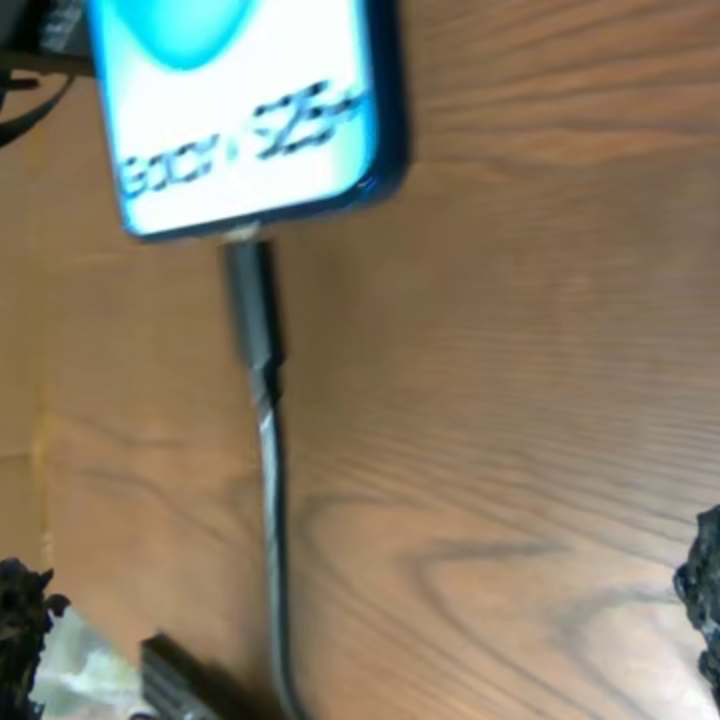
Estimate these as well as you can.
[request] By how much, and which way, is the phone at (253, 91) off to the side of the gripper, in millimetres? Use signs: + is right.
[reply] -14
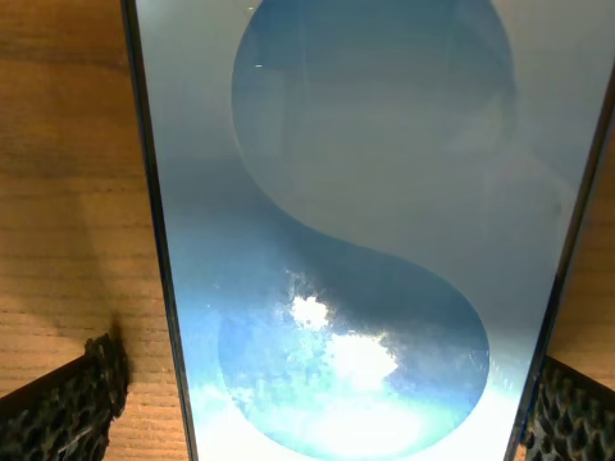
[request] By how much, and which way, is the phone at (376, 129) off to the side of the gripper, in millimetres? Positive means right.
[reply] 11
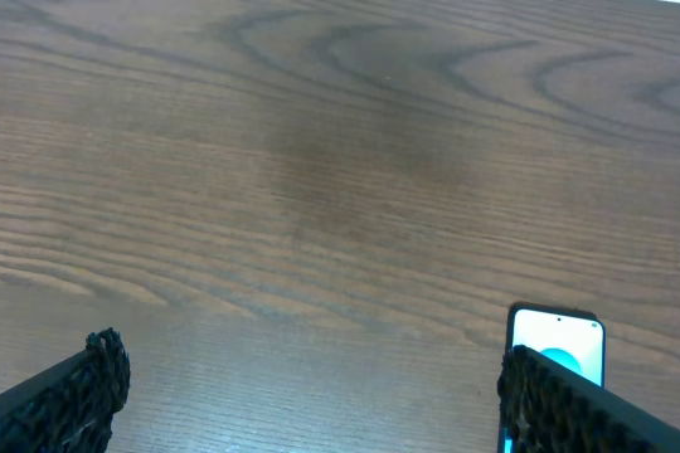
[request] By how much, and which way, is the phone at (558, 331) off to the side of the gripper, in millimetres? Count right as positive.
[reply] 195
